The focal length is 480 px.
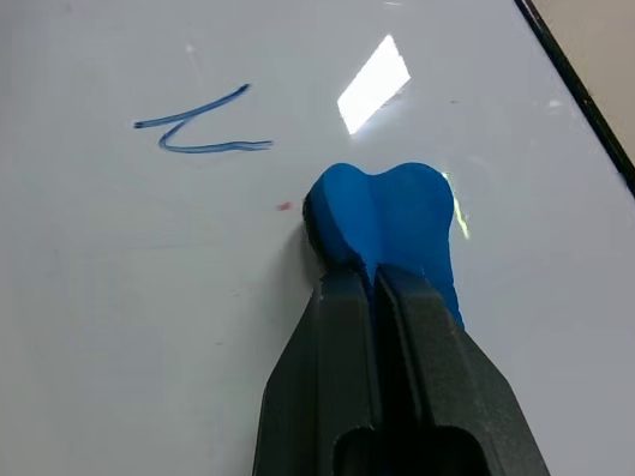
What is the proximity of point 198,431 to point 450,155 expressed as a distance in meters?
0.101

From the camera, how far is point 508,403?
6.4 centimetres

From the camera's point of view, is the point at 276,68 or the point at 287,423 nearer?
the point at 287,423

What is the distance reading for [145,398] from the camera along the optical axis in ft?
0.360

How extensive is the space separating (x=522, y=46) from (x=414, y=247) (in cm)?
9.0

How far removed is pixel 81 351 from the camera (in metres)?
0.114

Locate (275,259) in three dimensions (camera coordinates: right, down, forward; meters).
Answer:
(-0.011, 0.006, 0.122)

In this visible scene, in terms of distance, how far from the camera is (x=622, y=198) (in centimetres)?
13.8

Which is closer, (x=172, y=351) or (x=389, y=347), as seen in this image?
(x=389, y=347)

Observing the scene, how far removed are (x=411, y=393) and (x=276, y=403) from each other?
0.018 m

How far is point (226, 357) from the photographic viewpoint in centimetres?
11.3

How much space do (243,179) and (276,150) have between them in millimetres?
13

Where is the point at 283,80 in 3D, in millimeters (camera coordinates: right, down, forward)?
(-10, -47, 141)

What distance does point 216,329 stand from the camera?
115 millimetres

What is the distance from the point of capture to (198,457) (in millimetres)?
105

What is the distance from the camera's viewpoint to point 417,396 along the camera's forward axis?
62mm

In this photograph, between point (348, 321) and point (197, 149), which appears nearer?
point (348, 321)

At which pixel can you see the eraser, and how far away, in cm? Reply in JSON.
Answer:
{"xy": [387, 224], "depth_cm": 11.1}
